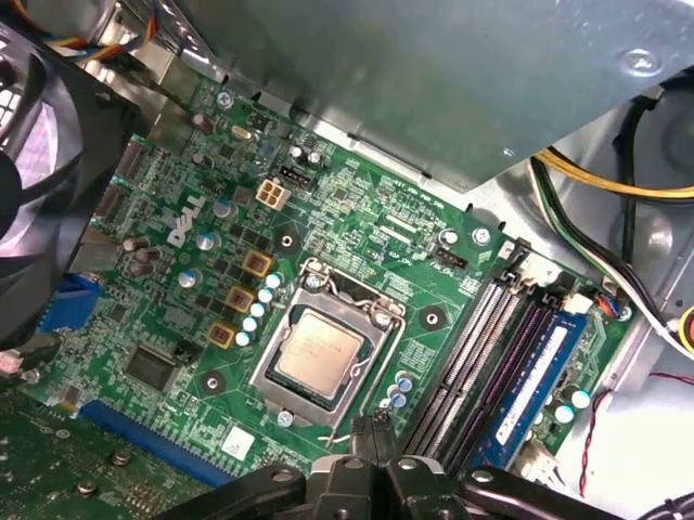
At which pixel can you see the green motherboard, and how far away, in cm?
[174,324], 20.1 cm

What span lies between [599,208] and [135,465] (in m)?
0.238

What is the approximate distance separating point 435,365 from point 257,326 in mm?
84

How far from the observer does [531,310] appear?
0.188 metres

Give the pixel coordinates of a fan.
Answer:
(34, 164)

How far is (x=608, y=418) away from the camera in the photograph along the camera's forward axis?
20.2cm

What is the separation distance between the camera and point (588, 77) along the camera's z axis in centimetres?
7.7

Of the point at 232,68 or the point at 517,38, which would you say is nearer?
the point at 517,38

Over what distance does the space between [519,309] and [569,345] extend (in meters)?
0.029

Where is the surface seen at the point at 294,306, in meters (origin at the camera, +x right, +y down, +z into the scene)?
(-0.024, 0.018, 0.194)

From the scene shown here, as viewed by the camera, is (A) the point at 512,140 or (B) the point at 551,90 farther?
(A) the point at 512,140

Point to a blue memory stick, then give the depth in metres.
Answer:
(531,392), 0.174 metres

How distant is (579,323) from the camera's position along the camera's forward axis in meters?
0.169

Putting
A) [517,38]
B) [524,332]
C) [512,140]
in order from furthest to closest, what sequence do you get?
[524,332], [512,140], [517,38]

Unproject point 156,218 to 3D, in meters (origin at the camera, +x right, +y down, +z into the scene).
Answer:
(-0.090, -0.022, 0.201)

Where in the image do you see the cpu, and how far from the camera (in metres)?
(317,349), 0.193 metres

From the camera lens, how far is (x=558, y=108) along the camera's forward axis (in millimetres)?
92

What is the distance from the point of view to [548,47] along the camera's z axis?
0.075 metres

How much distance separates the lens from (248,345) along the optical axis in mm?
198

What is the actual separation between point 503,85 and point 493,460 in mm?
147

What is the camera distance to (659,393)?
20.3cm
